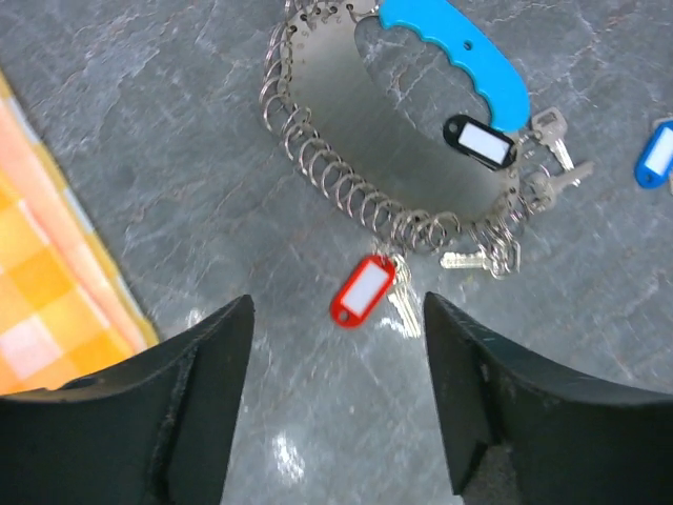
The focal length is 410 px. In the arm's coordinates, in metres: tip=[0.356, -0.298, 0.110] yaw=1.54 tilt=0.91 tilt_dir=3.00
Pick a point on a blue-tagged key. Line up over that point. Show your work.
Blue-tagged key: pixel (655, 163)
Going straight down, the gripper lands at: (316, 288)
Offset right in the image ≈ 0.225 m
Offset up in the image ≈ 0.081 m
Image right, in the arm's axes = (cos(yaw), sin(yaw)) = (cos(1.54), sin(1.54)) = (0.031, 1.000)
Image up, in the arm's axes = (-sin(yaw), cos(yaw)) = (-1.000, 0.031)
Move = offset right × image right + offset up × image up = 0.225 × (0.031, 1.000) + 0.081 × (-1.000, 0.031) = (-0.074, 0.228) m
New position = tip + move = (0.356, -0.298) + (-0.074, 0.228) = (0.282, -0.070) m
Distance to move = √((-0.074)² + 0.228²) = 0.240 m
Lined up before the move (within 0.02 m)? 0.240 ≥ 0.02, so no
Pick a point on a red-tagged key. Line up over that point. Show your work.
Red-tagged key: pixel (372, 278)
Going straight down, the gripper lands at: (316, 288)
Offset right in the image ≈ 0.033 m
Offset up in the image ≈ 0.006 m
Image right, in the arm's axes = (cos(yaw), sin(yaw)) = (cos(1.54), sin(1.54)) = (0.031, 1.000)
Image up, in the arm's axes = (-sin(yaw), cos(yaw)) = (-1.000, 0.031)
Move = offset right × image right + offset up × image up = 0.033 × (0.031, 1.000) + 0.006 × (-1.000, 0.031) = (-0.005, 0.033) m
New position = tip + move = (0.356, -0.298) + (-0.005, 0.033) = (0.351, -0.265) m
Distance to move = √((-0.005)² + 0.033²) = 0.033 m
Lined up before the move (within 0.02 m)? 0.033 ≥ 0.02, so no
